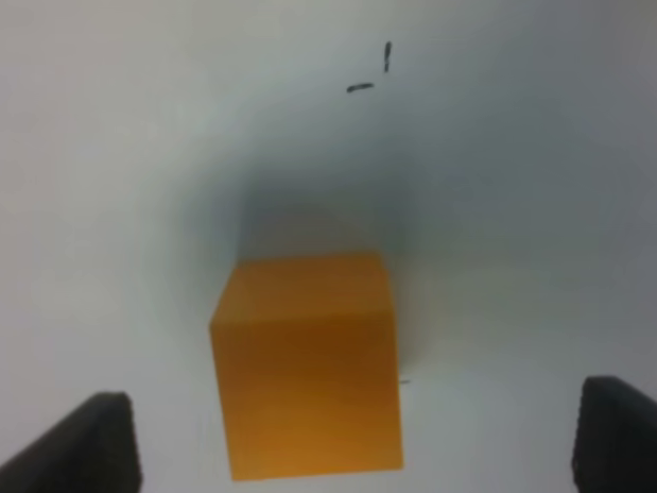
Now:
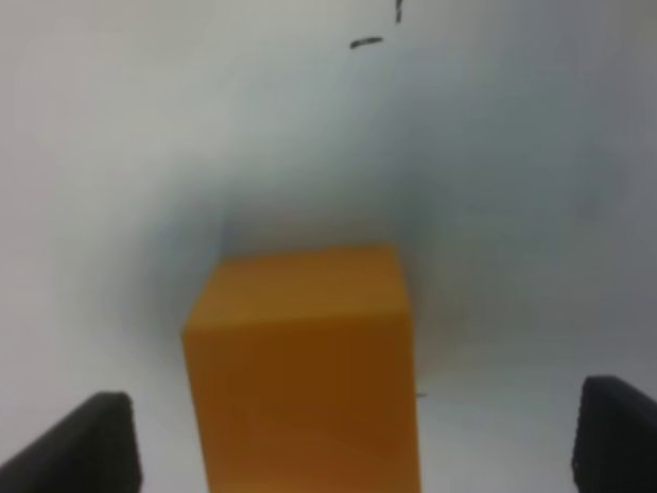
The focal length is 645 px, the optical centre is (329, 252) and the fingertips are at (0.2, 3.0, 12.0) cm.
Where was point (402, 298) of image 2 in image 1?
[387, 298]
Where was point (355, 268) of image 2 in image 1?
[350, 274]
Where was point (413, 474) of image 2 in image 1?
[397, 443]
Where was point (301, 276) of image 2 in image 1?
[306, 281]
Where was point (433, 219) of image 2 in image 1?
[417, 232]
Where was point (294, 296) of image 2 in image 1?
[301, 298]
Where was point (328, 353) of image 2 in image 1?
[329, 344]
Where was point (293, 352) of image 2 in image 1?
[302, 343]
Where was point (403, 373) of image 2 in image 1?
[390, 360]
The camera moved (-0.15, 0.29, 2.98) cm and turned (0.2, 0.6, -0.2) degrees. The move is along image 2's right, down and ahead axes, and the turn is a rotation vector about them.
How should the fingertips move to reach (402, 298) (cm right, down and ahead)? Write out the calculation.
Match in image 1: (387, 298)
Lens distortion: small
With the camera's turn undone = (387, 298) rotated by (-0.2, -0.6, 0.2) degrees = (380, 300)
Parallax in x = 380 - 402 = -22 px
Pixels from centre = 380 - 329 = 51 px
Depth = (focal length * move right - pixels from centre * move ahead) / parallax = (645 * (-0.15) - 51 * 2.98) / (-22) = (-96.75 - 151.98) / (-22) = -248.73 / (-22) = 11.3 cm
Right of the camera = (x - centre x) * depth / focal length = (402 - 329) * 11.3 / 645 = 1.3 cm
Down from the camera = (y - centre y) * depth / focal length = (298 - 252) * 11.3 / 645 = 0.8 cm
From the fingertips = (right, down, depth) - fingertips = (1.3, 0.8, 11.3) - (0.2, 3.0, 12.0) = (1.1, -2.2, -0.7) cm
Is that point where the fingertips would close? no
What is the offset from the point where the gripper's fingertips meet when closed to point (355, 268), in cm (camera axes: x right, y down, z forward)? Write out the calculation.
Match in image 1: (350, 274)
Lens distortion: small, but there's too little parallax to triangulate reliably
Estimated depth ≈ 14.3 cm
Right of the camera = (x - centre x) * depth / focal length = (355 - 329) * 14.3 / 645 = 0.6 cm
Down from the camera = (y - centre y) * depth / focal length = (268 - 252) * 14.3 / 645 = 0.4 cm
From the fingertips = (right, down, depth) - fingertips = (0.6, 0.4, 14.3) - (0.2, 3.0, 12.0) = (0.4, -2.6, 2.3) cm
Is that point where the fingertips would close? no
